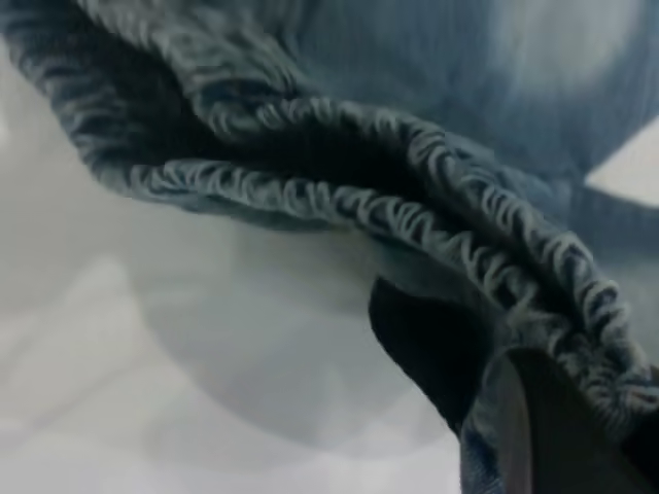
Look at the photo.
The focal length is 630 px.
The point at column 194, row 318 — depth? 0.298 m
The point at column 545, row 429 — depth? 0.096 m
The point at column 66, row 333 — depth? 0.260 m
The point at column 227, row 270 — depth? 0.300 m
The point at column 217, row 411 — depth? 0.321 m
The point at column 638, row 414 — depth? 0.102 m
